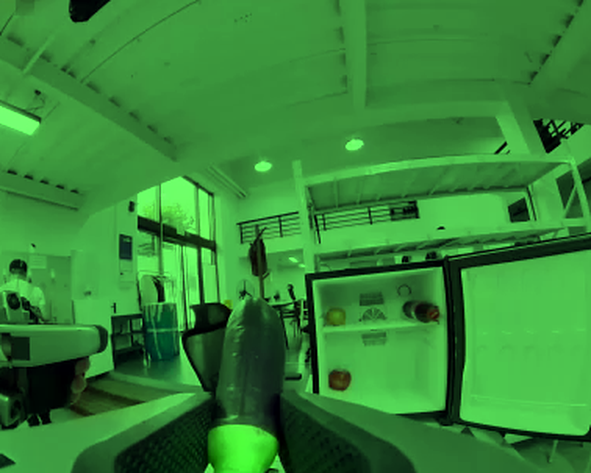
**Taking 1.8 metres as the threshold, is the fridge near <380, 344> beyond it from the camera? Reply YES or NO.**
NO.

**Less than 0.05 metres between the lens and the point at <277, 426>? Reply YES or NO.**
NO.

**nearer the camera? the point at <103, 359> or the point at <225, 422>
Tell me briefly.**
The point at <225, 422> is in front.

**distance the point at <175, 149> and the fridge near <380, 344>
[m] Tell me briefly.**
Somewhere around 2.64 metres.

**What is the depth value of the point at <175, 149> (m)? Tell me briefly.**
Maybe 2.37 metres.

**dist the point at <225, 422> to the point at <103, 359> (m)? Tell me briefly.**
The distance is about 3.45 metres.

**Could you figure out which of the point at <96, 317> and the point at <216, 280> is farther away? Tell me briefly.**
Farther: the point at <216, 280>

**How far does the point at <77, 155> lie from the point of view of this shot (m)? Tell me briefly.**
Close to 1.94 metres.

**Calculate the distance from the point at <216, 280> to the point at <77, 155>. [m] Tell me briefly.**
Around 4.96 metres, point to point.

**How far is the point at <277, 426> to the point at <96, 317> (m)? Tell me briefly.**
Straight line: 3.53 metres.

